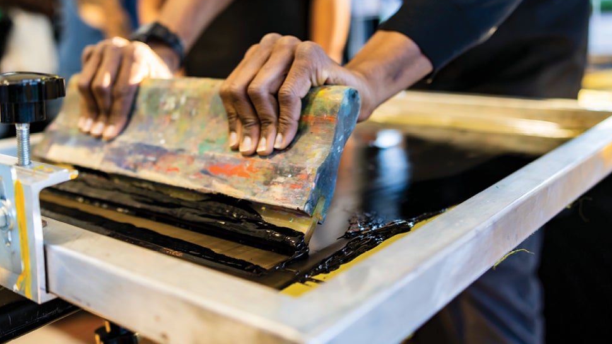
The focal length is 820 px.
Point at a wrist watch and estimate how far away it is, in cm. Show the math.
Position in the image: (160, 37)
Opposite edges: (139, 28), (185, 50)
Size in the image = sqrt((185 - 139)**2 + (50 - 28)**2) = 51 px
Actual size ~ 6.5 cm
Depth = focal length * actual size / size in the image = 820 * 6.5 / 51 = 104.5 cm
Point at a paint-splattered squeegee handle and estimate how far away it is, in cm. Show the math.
Position in the image: (202, 146)
Opposite edges: (45, 134), (341, 153)
Size in the image = sqrt((341 - 45)**2 + (153 - 134)**2) = 297 px
Actual size ~ 29.7 cm
Depth = focal length * actual size / size in the image = 820 * 29.7 / 297 = 82.0 cm
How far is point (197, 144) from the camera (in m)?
0.83
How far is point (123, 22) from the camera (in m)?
2.22
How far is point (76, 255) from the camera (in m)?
0.69
